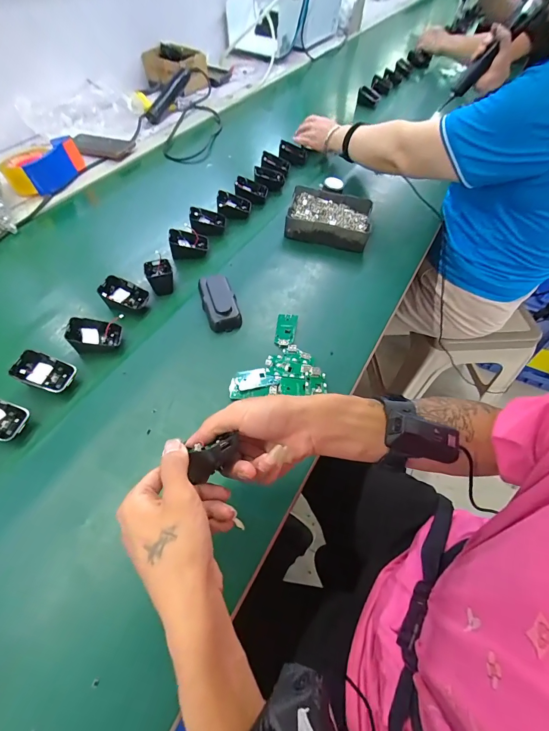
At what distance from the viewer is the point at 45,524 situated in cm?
36.8

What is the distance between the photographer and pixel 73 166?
2.459 feet

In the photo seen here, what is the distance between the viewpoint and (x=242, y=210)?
2.301ft

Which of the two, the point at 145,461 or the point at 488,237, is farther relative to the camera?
the point at 488,237

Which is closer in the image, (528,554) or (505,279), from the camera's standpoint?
(528,554)

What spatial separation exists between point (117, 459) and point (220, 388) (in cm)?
15.2

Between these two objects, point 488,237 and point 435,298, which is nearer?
point 488,237

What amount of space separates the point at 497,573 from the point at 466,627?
5.3 centimetres

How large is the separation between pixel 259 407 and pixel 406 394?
77.6 centimetres

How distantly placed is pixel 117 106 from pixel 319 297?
91.5 cm

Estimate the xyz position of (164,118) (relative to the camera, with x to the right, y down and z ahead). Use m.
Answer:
(-0.312, -0.705, 0.968)

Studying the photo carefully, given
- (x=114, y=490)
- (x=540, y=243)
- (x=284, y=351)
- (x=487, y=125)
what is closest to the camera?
(x=114, y=490)

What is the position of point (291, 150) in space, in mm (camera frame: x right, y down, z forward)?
(43, -535, 844)

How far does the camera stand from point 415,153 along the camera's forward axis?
70.1 cm

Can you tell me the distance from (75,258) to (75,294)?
0.095 metres

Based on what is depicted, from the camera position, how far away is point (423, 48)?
4.347 ft

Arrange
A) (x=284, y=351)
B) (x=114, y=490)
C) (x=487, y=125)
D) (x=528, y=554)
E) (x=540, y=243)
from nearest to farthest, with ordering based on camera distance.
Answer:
1. (x=528, y=554)
2. (x=114, y=490)
3. (x=284, y=351)
4. (x=487, y=125)
5. (x=540, y=243)

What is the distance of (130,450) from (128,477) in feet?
0.110

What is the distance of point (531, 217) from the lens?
0.632m

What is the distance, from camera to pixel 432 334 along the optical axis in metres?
0.877

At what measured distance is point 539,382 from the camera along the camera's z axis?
1341mm

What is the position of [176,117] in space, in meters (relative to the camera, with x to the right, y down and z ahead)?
(-0.280, -0.710, 0.971)

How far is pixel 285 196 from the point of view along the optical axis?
782mm
